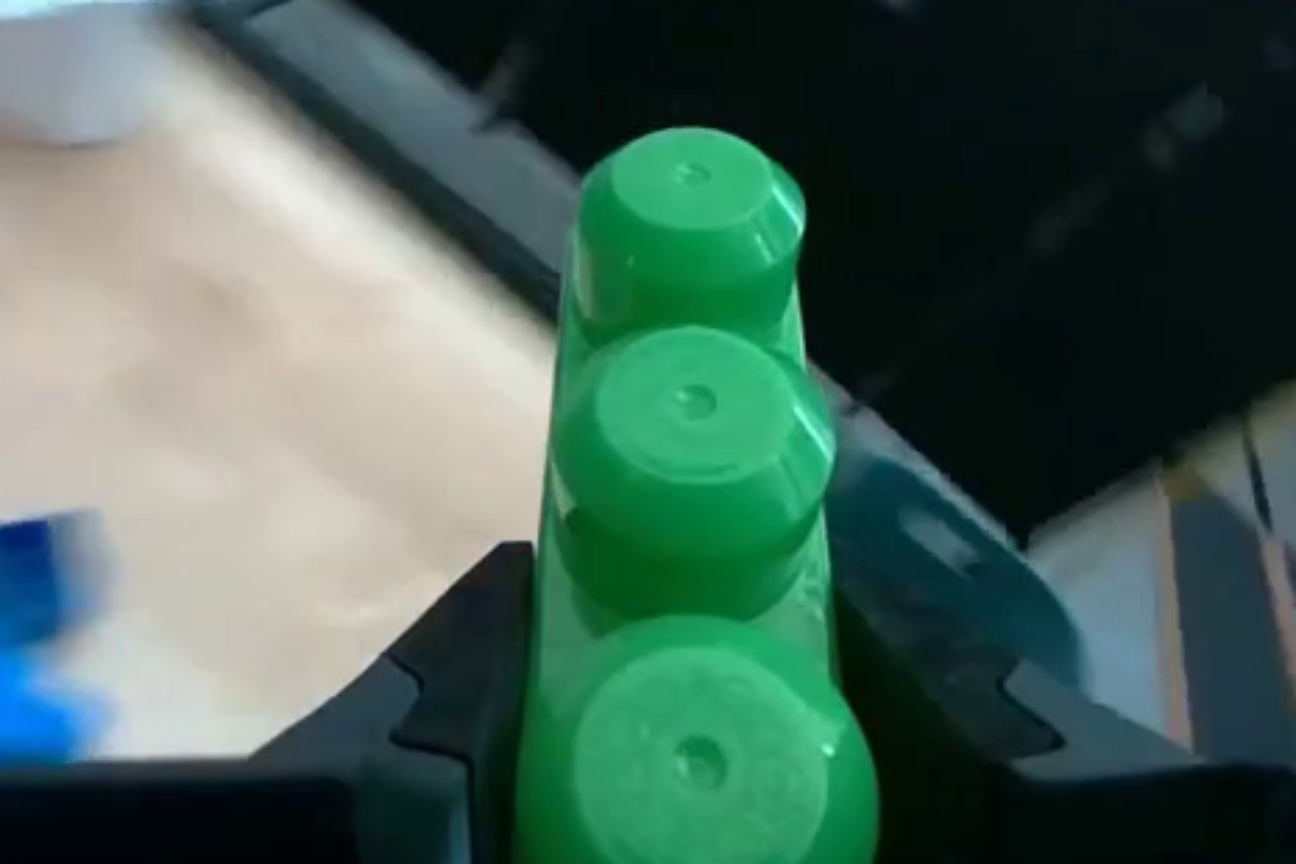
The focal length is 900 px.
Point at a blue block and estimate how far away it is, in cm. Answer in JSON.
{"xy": [20, 558], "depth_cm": 27.5}
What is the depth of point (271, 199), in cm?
45.2
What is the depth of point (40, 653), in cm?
28.1
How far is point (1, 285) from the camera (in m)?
0.353
